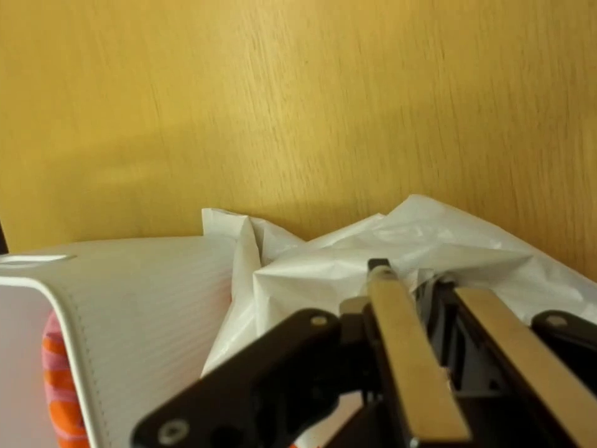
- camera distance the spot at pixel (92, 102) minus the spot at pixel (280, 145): 11.5 cm.
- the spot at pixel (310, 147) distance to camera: 33.5 cm.
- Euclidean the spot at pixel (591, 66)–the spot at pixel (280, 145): 20.5 cm.
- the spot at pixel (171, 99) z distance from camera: 40.5 cm.
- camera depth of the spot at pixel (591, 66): 23.1 cm.
